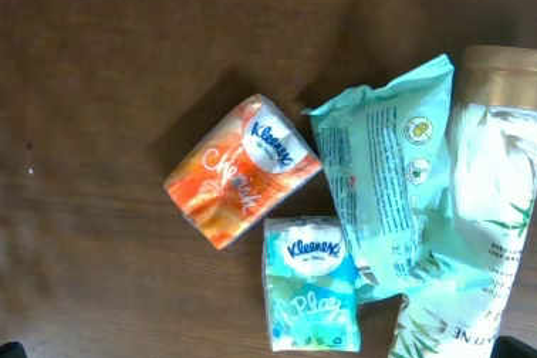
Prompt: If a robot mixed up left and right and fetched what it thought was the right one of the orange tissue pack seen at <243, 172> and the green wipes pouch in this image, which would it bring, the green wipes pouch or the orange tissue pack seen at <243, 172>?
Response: The orange tissue pack.

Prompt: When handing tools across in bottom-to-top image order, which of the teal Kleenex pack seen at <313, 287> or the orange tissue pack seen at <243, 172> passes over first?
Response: The teal Kleenex pack.

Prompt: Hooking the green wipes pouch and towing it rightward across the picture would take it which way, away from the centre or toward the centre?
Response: Away from the centre.

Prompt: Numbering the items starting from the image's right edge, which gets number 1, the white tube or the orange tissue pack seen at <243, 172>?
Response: The white tube.

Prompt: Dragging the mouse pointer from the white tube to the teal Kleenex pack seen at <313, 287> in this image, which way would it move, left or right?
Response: Left.

